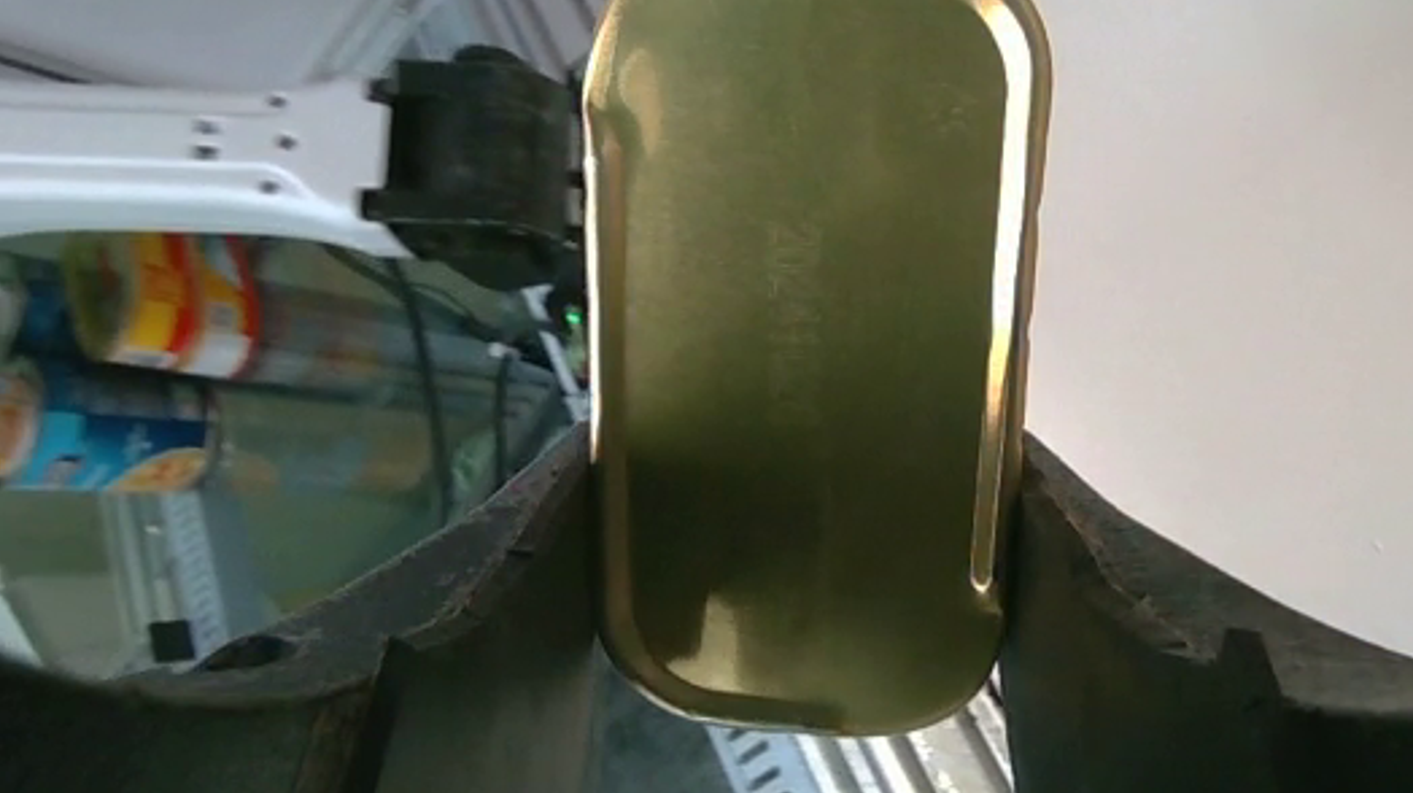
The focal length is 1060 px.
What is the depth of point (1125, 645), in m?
0.083
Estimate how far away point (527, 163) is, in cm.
41.6
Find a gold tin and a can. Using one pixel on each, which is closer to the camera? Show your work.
Gold tin: pixel (818, 106), depth ≈ 11.2 cm
Can: pixel (117, 430), depth ≈ 67.1 cm
Compare the depths: 11.2 < 67.1
Closer: gold tin
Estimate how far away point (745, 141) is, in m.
0.114
